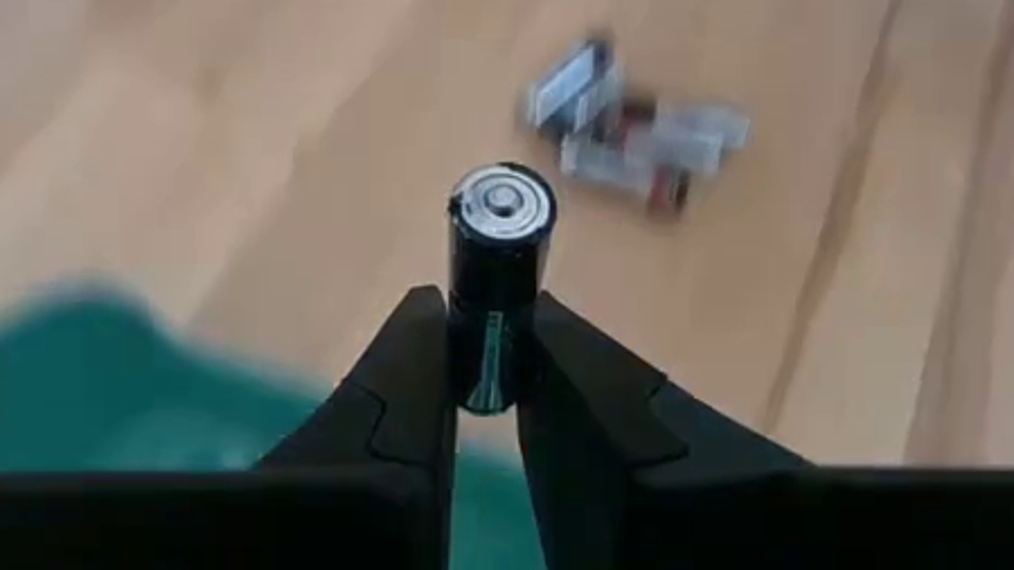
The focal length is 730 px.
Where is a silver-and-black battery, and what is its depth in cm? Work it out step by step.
Location: (503, 201)
Edge pixels: (451, 288), (539, 288)
Apparent size = 539 − 451 = 88 px
True size ≈ 1.0 cm
Depth = focal length × true size ÷ apparent size = 730 × 1.0 ÷ 88 = 8.3 cm
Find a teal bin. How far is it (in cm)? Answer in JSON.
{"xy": [73, 393], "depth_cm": 20.3}
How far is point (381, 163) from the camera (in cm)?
28.5
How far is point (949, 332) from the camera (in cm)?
27.2
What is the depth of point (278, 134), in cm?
28.7
